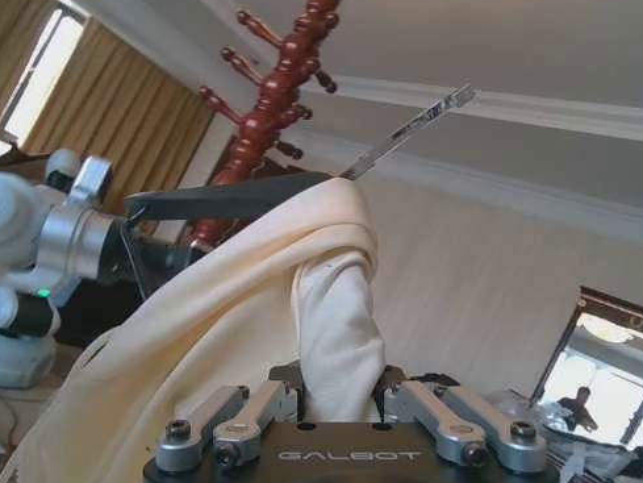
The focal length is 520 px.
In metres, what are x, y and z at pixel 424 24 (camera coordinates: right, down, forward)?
(0.557, -1.182, 2.852)

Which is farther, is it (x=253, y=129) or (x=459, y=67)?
(x=459, y=67)

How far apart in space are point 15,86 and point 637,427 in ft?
17.542

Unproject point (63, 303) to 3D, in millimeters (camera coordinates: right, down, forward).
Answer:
(-1586, 380, 3099)

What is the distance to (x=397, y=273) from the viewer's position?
442.3 centimetres

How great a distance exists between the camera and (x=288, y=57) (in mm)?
1067

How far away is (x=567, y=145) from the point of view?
3085mm

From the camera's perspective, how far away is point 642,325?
317.0 centimetres

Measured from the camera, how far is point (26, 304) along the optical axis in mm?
2300

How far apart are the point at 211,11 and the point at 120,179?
2.119m

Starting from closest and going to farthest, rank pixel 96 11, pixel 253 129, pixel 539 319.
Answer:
pixel 253 129 → pixel 539 319 → pixel 96 11

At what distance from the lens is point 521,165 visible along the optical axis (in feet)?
12.070

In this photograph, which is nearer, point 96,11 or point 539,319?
point 539,319

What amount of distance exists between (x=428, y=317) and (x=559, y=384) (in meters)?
1.090

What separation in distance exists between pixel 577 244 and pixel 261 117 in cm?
322.0

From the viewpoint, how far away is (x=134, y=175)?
528.4 cm

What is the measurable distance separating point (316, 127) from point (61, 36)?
252.2cm

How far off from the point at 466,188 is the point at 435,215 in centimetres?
32.6

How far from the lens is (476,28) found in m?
2.669

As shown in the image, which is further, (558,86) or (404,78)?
(404,78)

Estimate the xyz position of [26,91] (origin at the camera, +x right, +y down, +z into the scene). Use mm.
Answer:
(-2632, -1342, 4538)

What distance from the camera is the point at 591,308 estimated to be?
132.68 inches

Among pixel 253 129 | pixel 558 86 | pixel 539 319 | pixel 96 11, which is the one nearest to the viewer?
pixel 253 129
